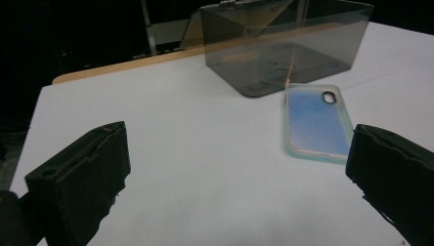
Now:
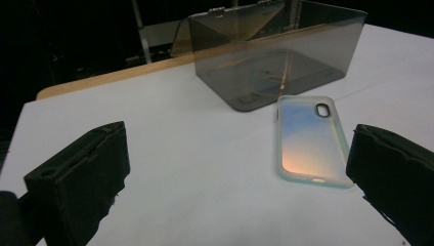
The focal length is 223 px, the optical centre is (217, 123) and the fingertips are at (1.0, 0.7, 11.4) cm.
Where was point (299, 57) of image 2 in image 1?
[306, 51]
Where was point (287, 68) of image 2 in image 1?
[293, 60]
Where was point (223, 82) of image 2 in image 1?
[233, 70]
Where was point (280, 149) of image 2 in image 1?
[288, 129]
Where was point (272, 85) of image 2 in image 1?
[280, 75]
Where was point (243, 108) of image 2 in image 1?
[252, 94]
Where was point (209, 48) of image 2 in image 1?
[220, 41]
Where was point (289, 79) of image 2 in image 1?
[296, 70]
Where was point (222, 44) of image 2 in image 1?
[233, 37]
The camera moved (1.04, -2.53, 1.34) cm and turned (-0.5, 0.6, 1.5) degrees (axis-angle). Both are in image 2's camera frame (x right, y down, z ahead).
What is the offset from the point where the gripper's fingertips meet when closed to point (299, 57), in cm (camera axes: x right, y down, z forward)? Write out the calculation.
In image 1: (306, 51)
Lens distortion: small, but the parallax is too slight for a reliable depth
Estimated depth ~ 30.0 cm
Right of the camera = (x - centre x) * depth / focal length = (299 - 217) * 30.0 / 223 = 11.0 cm
Down from the camera = (y - centre y) * depth / focal length = (57 - 123) * 30.0 / 223 = -8.9 cm
Offset = (right, down, depth) - fingertips = (11.0, -8.9, 30.0) - (1.0, 0.7, 11.4) = (10.0, -9.6, 18.6) cm
If I closed now, would that point be between the fingertips? no
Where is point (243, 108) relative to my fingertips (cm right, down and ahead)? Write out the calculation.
In image 1: (252, 94)
Lens distortion: small
Corrected for the turn = (252, 94) rotated by (0.5, -0.6, -1.5) degrees = (249, 91)
Parallax in y = 91 - 108 = -17 px
Pixels from centre = 91 - 123 = -32 px
Depth = (focal length * move down - pixels from centre * move ahead) / parallax = (223 * (-2.53) - (-32) * 1.34) / (-17) = (-564.19 - (-42.88)) / (-17) = -521.31 / (-17) = 30.7 cm
Right of the camera = (x - centre x) * depth / focal length = (243 - 217) * 30.7 / 223 = 3.6 cm
Down from the camera = (y - centre y) * depth / focal length = (108 - 123) * 30.7 / 223 = -2.1 cm
Offset = (right, down, depth) - fingertips = (3.6, -2.1, 30.7) - (1.0, 0.7, 11.4) = (2.6, -2.8, 19.3) cm
If I closed now, would that point be between the fingertips? no
